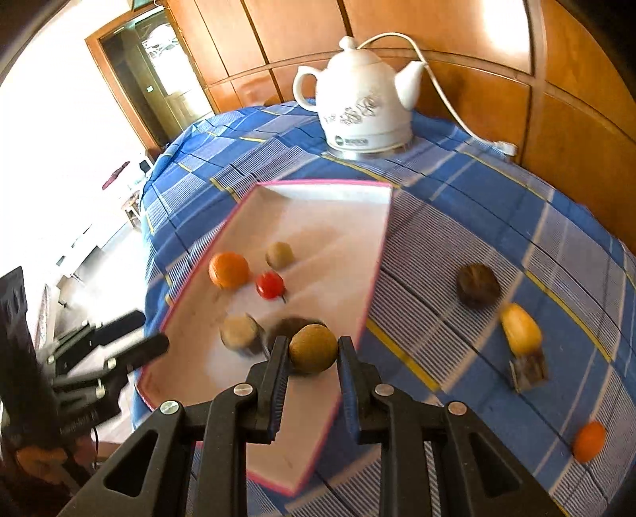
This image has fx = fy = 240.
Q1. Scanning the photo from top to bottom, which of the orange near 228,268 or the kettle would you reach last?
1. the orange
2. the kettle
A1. 1

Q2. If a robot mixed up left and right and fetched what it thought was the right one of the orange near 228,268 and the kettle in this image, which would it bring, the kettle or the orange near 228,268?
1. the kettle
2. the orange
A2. 2

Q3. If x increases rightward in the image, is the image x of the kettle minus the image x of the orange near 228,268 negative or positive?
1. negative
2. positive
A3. 2

